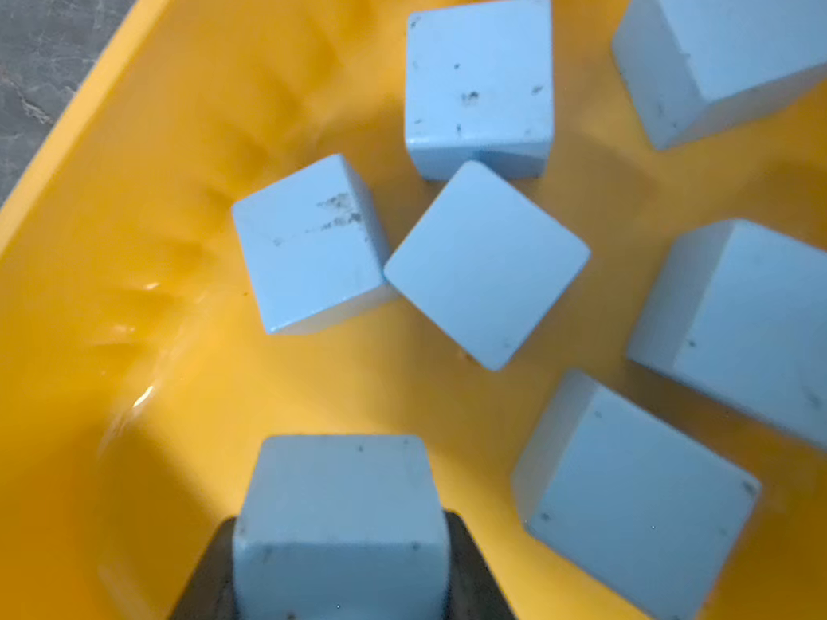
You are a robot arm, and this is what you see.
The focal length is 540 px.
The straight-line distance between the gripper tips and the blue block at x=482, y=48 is 94 millimetres.
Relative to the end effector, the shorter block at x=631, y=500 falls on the right.
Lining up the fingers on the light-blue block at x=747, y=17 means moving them 76 millimetres to the right and 77 millimetres up.
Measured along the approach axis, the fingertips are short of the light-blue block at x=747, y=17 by 45 millimetres.
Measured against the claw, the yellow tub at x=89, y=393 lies left.
